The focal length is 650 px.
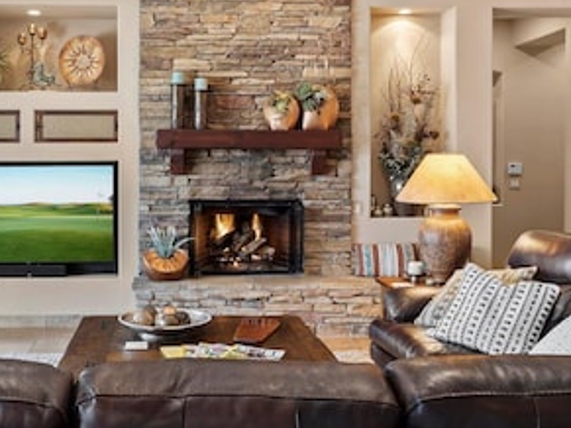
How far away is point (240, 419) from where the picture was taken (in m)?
1.16

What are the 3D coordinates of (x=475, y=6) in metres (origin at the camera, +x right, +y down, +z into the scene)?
(1.48, -1.66, 5.39)

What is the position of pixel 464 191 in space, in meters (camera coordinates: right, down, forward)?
(1.14, -0.16, 4.50)

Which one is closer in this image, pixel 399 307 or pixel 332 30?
pixel 399 307

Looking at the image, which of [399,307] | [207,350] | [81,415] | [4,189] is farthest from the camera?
[4,189]

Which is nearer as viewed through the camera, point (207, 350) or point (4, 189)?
point (207, 350)

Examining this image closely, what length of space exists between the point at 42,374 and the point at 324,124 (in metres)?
4.00

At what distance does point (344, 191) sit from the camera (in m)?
5.27

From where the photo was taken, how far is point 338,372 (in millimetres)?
1284

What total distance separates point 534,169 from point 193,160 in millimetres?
3941

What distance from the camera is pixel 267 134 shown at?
16.1 feet

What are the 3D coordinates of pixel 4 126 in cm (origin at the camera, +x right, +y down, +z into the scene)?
(-218, -68, 473)

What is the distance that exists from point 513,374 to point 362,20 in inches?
171

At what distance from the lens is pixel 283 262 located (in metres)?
5.31

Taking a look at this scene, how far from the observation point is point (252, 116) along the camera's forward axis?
5.10 meters

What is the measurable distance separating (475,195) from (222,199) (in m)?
1.81

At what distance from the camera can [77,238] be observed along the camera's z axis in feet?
16.2

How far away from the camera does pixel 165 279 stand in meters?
4.78

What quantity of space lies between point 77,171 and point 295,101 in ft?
5.81

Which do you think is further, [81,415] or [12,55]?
[12,55]

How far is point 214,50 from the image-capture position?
4.96 metres

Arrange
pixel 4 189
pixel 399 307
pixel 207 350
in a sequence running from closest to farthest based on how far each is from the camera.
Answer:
pixel 207 350 → pixel 399 307 → pixel 4 189

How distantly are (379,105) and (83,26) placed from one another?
8.52ft
